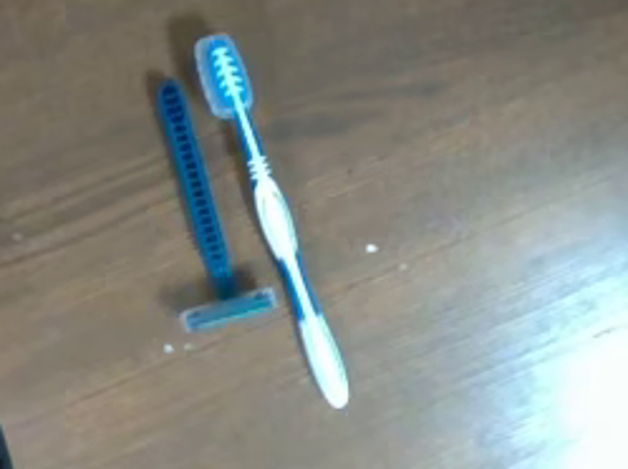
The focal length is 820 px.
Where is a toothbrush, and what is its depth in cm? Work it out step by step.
Position in the image: (228, 92)
Endpoints: (207, 36), (345, 402)
Span in pixels = √((345 − 207)² + (402 − 36)²) = 391 px
True span ≈ 19.1 cm
Distance = focal length × true span / span in pixels = 820 × 19.1 / 391 = 40.1 cm
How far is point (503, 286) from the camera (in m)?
0.419
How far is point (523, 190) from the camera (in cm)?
41.6
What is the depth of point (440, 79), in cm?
40.4
